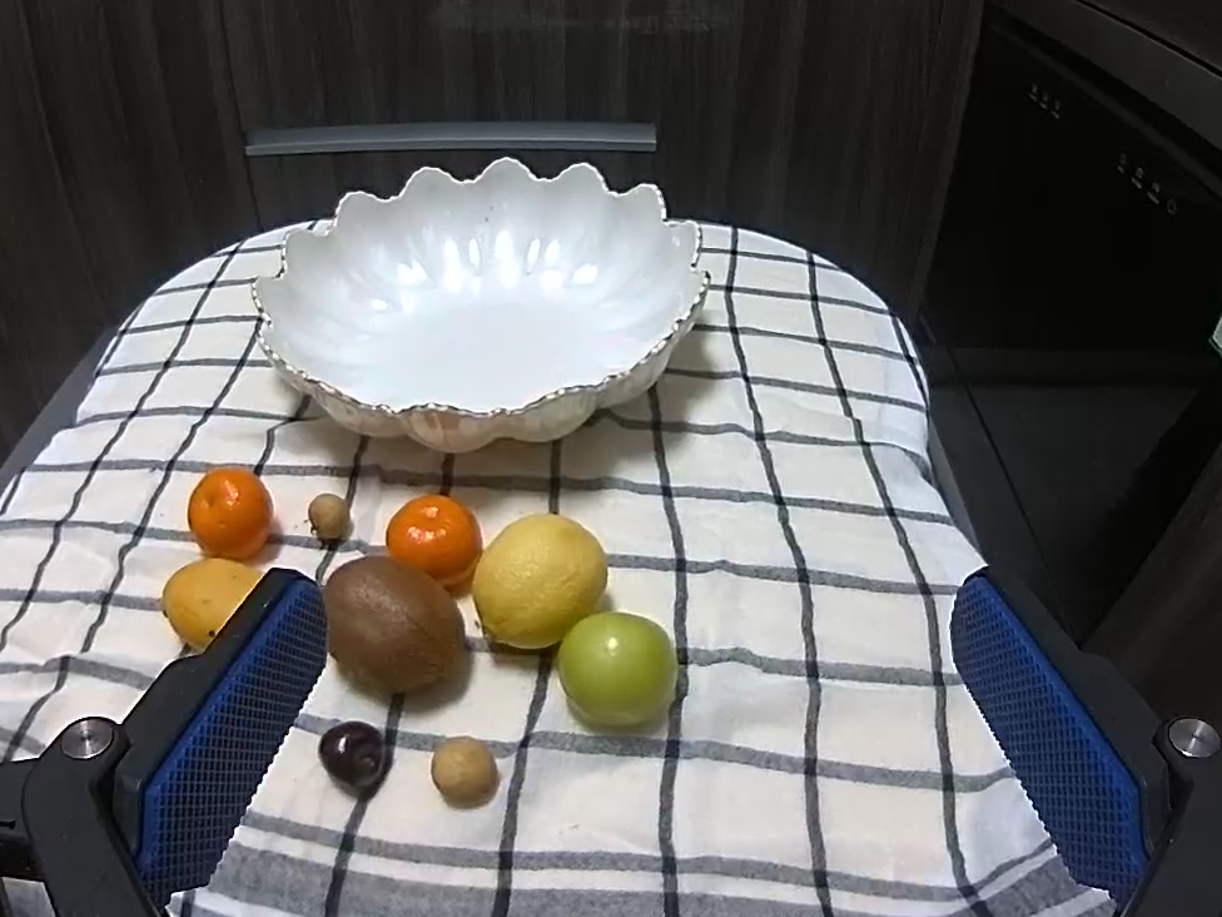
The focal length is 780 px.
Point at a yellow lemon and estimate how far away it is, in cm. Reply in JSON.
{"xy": [539, 574], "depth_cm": 30.5}
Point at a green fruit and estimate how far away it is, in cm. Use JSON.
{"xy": [615, 665], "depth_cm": 27.8}
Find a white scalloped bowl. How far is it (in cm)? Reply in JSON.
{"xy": [448, 315], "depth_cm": 53.7}
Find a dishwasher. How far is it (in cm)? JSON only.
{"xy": [1129, 218], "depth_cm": 56.2}
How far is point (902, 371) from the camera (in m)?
0.498
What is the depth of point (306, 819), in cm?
24.5
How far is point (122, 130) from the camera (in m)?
0.956
